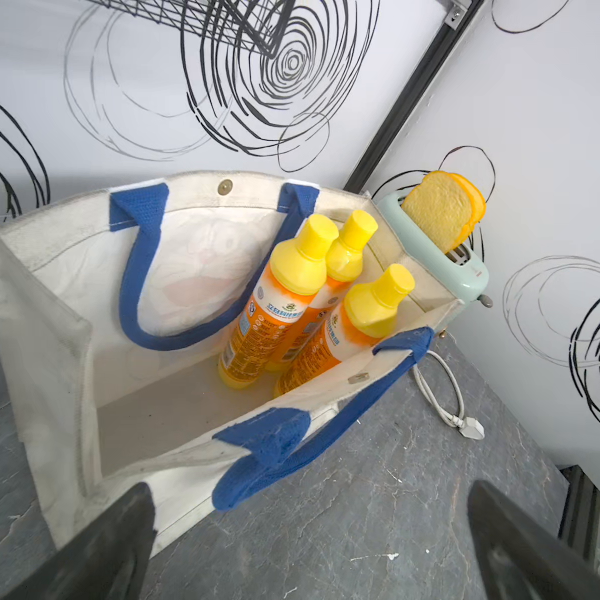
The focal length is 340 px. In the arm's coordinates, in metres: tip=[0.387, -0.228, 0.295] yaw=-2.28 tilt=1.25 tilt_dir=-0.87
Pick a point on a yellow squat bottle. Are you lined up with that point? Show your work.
Yellow squat bottle: at (291, 280)
Spot straight below the gripper: (158, 586)
Error right in the picture ≈ 0.028 m
Error up in the picture ≈ 0.181 m
Picture right, in the arm's axes = (cos(yaw), sin(yaw)) = (cos(-2.28), sin(-2.28)) = (-0.651, -0.759)
Picture up, in the arm's axes = (-sin(yaw), cos(yaw)) = (0.759, -0.651)
Move = error right × picture right + error up × picture up = 0.028 × (-0.651, -0.759) + 0.181 × (0.759, -0.651) = (0.119, -0.139) m
Target = tip + move = (0.387, -0.228) + (0.119, -0.139) = (0.506, -0.367) m
Length of the move = √(0.119² + (-0.139)²) = 0.183 m
Lined up (within 0.02 m)? 0.183 ≥ 0.02, so no
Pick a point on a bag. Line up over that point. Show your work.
Bag: at (118, 278)
Spot straight below the gripper: (158, 586)
Error right in the picture ≈ -0.095 m
Error up in the picture ≈ 0.148 m
Picture right, in the arm's axes = (cos(yaw), sin(yaw)) = (cos(-2.28), sin(-2.28)) = (-0.651, -0.759)
Picture up, in the arm's axes = (-sin(yaw), cos(yaw)) = (0.759, -0.651)
Move = error right × picture right + error up × picture up = -0.095 × (-0.651, -0.759) + 0.148 × (0.759, -0.651) = (0.174, -0.024) m
Target = tip + move = (0.387, -0.228) + (0.174, -0.024) = (0.561, -0.252) m
Length of the move = √(0.174² + (-0.024)²) = 0.176 m
Lined up before moving (within 0.02 m)? 0.176 ≥ 0.02, so no
